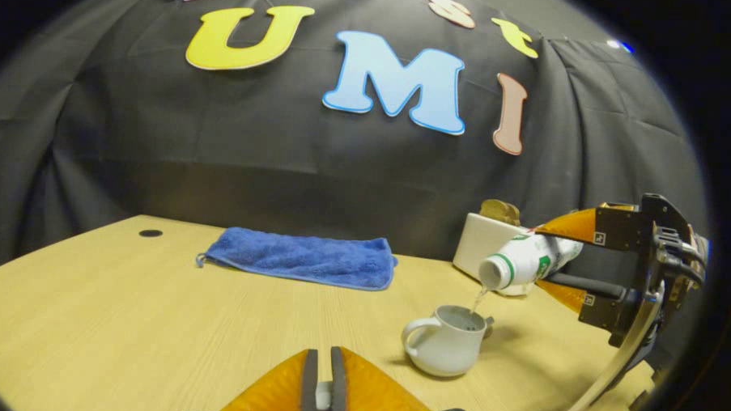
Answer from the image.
For the spot at column 494, row 146 versus the spot at column 280, row 95, the deeper object is the spot at column 494, row 146.
Of the spot at column 454, row 62 and the spot at column 346, row 384, the one sitting further away is the spot at column 454, row 62.
The camera sees the spot at column 425, row 210 at a depth of 70.1 cm.
The spot at column 501, row 110 is at a depth of 72.1 cm.
The spot at column 253, row 341 lies at roughly 22.0 cm from the camera.
